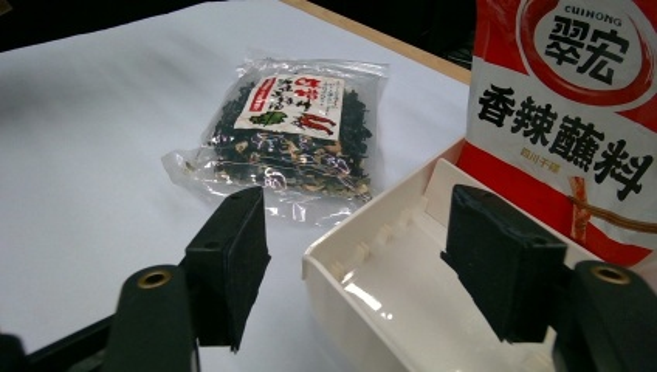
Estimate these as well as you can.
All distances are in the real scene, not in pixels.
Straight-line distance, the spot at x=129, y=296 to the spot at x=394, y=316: 19.8cm.
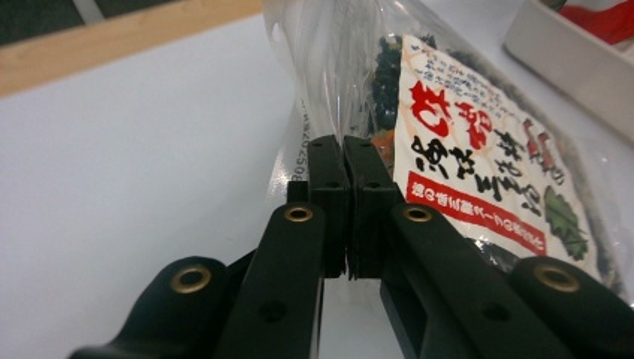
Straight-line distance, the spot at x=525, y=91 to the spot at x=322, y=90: 22.5cm.
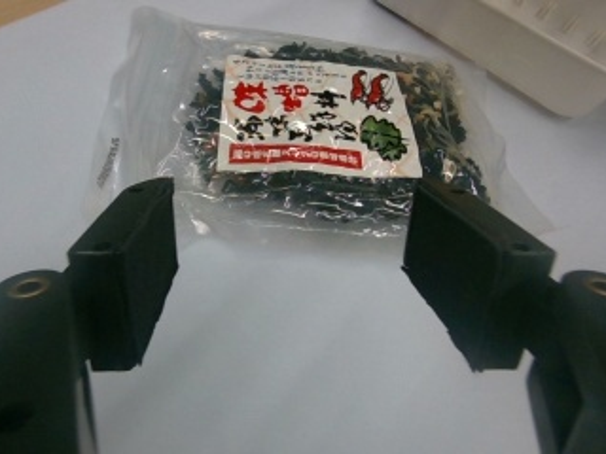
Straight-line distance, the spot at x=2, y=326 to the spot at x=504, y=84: 39.3cm.
